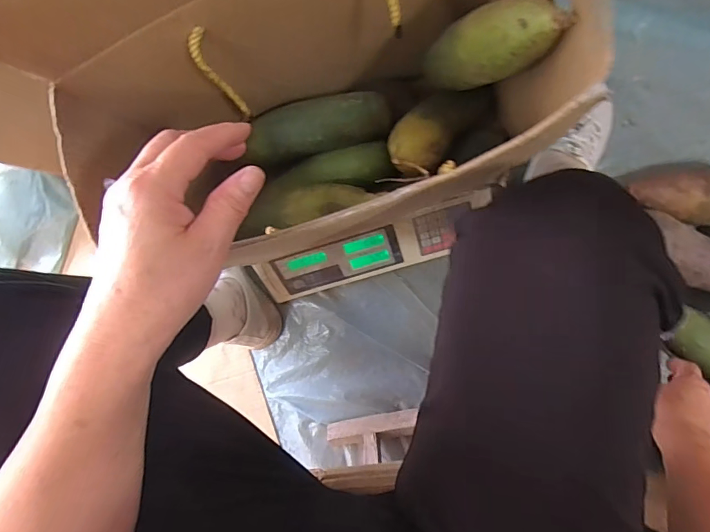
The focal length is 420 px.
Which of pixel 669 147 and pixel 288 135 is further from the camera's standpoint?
pixel 669 147

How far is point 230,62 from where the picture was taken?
1.192ft

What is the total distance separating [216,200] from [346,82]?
11.00 inches

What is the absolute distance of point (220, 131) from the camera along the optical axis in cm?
24.4

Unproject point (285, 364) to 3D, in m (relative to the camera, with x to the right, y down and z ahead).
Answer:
(-0.111, 0.156, 0.669)

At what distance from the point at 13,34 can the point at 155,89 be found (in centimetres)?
11.8

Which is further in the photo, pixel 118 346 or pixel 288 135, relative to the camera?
pixel 288 135

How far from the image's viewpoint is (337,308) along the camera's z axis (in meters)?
0.640

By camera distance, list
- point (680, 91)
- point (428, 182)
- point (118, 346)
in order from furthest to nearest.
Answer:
point (680, 91), point (428, 182), point (118, 346)

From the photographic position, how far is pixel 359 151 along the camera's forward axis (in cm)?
44.8

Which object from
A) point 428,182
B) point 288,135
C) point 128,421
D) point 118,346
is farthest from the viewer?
point 288,135

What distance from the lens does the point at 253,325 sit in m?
0.602

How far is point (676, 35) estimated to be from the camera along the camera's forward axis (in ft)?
1.864

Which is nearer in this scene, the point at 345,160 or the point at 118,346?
the point at 118,346

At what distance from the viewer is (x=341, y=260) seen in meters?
0.600

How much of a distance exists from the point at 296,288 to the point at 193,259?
0.407m

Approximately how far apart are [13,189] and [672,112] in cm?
97.8

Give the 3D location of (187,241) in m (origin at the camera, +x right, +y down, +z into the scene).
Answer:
(-0.086, -0.013, 0.216)

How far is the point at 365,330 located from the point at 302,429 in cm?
18.5

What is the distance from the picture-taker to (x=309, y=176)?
468 mm

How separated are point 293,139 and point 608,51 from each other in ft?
0.947

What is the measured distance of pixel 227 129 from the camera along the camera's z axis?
24.8 cm

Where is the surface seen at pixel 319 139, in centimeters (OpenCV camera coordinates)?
(-3.7, -13.1, 43.5)
